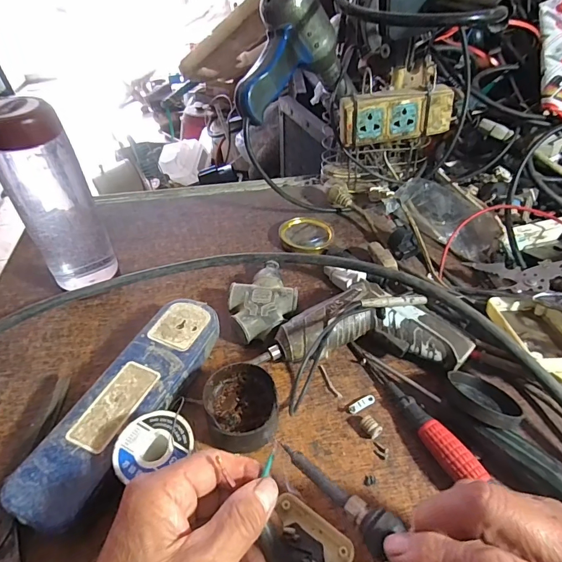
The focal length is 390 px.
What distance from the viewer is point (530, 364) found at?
31.8 cm

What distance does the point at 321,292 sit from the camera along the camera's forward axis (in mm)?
435

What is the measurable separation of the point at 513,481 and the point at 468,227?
0.298 metres

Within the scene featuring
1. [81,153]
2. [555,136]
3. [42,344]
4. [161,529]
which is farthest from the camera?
[81,153]

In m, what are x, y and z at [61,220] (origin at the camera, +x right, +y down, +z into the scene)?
(-0.200, -0.055, 0.358)

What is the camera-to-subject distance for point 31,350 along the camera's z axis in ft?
1.243

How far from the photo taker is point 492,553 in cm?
16.2

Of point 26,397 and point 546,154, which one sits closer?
point 26,397

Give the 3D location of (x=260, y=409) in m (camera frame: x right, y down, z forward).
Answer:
(-0.017, 0.106, 0.325)

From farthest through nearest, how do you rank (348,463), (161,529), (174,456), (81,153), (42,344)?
(81,153) → (42,344) → (348,463) → (174,456) → (161,529)

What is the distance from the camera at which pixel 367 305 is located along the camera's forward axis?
34.3 cm

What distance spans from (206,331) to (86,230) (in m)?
0.153

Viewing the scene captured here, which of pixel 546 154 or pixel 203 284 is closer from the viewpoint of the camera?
pixel 203 284

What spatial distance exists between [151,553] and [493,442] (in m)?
0.247

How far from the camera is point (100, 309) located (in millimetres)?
416

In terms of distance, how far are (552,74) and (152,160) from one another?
6.164ft

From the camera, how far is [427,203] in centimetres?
51.2

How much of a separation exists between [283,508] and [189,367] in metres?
0.133

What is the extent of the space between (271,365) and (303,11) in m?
0.361

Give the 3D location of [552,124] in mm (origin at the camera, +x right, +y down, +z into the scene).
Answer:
(328, -188, 474)

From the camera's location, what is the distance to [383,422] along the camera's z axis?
1.082 feet

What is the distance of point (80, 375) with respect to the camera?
35.9 centimetres
